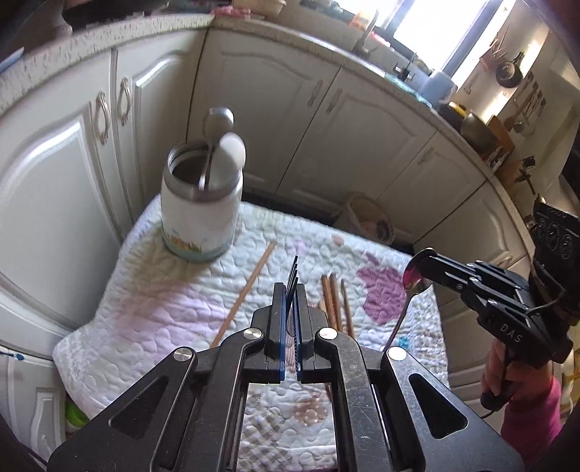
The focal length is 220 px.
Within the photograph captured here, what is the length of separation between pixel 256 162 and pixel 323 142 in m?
0.30

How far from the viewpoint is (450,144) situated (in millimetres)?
696

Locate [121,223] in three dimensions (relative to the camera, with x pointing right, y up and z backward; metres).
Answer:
(-0.444, 0.038, -0.484)

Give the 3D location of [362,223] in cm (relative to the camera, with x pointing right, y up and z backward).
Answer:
(35.2, 6.8, -100.0)

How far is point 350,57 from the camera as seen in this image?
1.653ft

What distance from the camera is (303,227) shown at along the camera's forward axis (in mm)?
379

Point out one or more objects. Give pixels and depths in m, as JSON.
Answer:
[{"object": "quilted mat", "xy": [152, 305], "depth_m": 0.226}, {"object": "white canister", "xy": [200, 214], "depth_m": 0.214}]

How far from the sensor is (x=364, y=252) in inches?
15.69

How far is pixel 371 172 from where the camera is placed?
2.920ft

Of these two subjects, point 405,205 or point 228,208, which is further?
point 405,205

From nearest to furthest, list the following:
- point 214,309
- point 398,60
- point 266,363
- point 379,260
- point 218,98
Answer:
point 266,363
point 214,309
point 379,260
point 218,98
point 398,60

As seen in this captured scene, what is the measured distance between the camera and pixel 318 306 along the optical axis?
0.31 m

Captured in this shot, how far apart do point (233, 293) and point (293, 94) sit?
67.9cm

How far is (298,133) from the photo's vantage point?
781 mm

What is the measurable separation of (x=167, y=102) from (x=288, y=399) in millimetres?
740

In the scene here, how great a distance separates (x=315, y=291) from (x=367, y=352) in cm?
25.6

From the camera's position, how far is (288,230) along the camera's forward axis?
0.36 meters

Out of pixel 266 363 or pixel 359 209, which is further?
pixel 359 209
